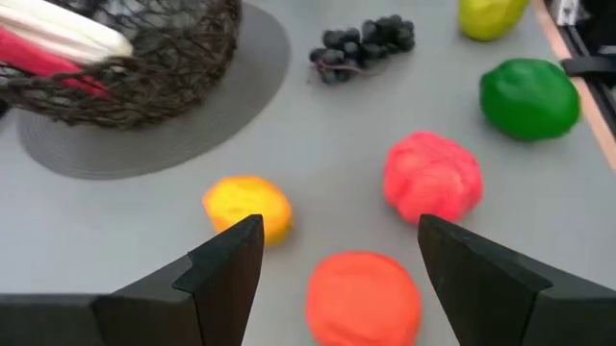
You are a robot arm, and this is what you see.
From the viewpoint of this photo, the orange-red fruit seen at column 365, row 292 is 183 millimetres away.
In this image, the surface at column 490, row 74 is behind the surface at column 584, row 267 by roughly 62 millimetres.
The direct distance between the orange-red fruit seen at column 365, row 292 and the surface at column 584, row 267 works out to 184 millimetres.
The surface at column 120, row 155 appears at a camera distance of 351 millimetres.
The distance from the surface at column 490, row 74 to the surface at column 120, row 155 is 399 millimetres.
